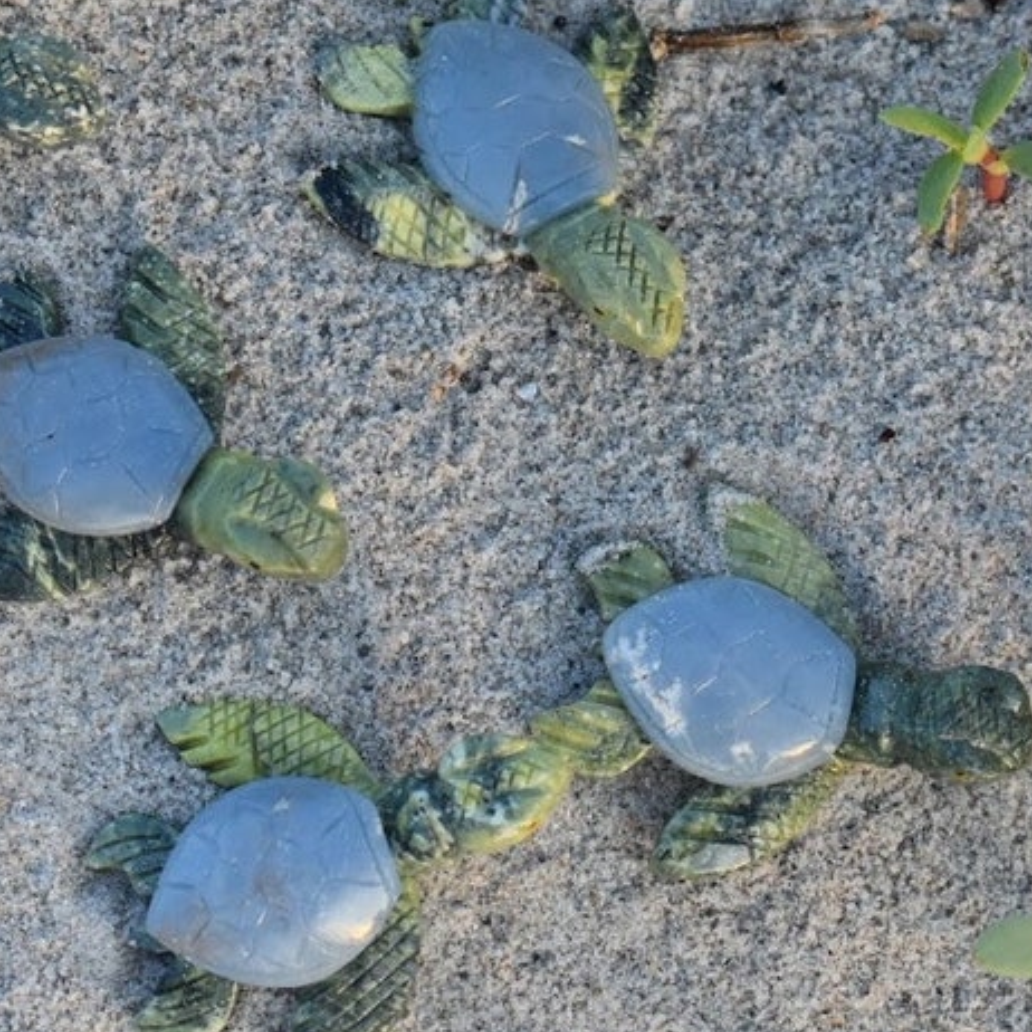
From the viewpoint of this photo, the green plant located at column 1024, row 157 is 0.454m away.
From the viewpoint of this photo, the surface at column 1028, row 474 is 0.464m away.
From the viewpoint of this photo, the carved sea turtle figurine located at column 774, row 695 is 0.441m away.
From the viewpoint of this photo, the gray angelite turtle shell located at column 278, row 883 is 0.431m away.
From the viewpoint of this photo, the surface at column 418, row 188 is 0.462m away.
From the viewpoint of this photo, the surface at column 613, row 123 is 0.468m away.
The carved sea turtle figurine located at column 774, row 695 and the green plant located at column 1024, row 157 sit about 0.090m from each other.
